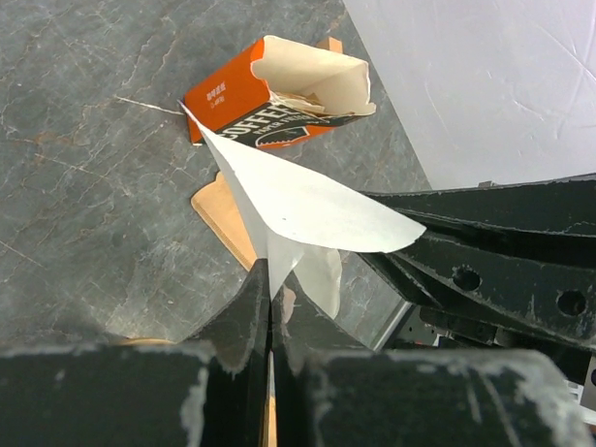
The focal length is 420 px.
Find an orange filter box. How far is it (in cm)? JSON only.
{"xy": [268, 119], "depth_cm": 37.6}
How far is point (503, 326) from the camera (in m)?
0.153
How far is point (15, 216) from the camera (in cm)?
32.3
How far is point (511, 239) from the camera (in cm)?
14.5
